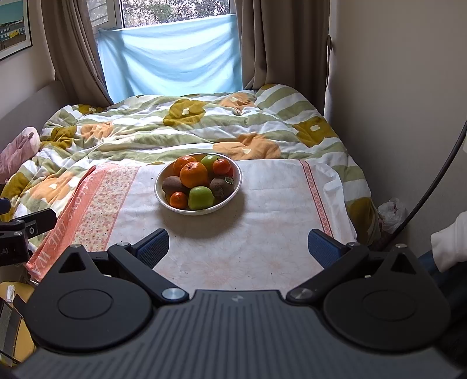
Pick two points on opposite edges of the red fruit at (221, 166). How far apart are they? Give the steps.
True size ≈ 4.0 cm
Edges: (213, 171), (229, 163)
Apparent size = √((229 − 213)² + (171 − 163)²) = 18 px
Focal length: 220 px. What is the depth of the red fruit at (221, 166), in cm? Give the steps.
Distance from the camera = focal length × true size ÷ apparent size = 220 × 4.0 ÷ 18 = 48.9 cm
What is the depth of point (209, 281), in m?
0.34
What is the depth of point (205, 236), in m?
0.41
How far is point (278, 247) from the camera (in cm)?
38.5
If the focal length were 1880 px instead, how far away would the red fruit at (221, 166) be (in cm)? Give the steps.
Distance from the camera = focal length × true size ÷ apparent size = 1880 × 4.0 ÷ 18 = 417.8 cm
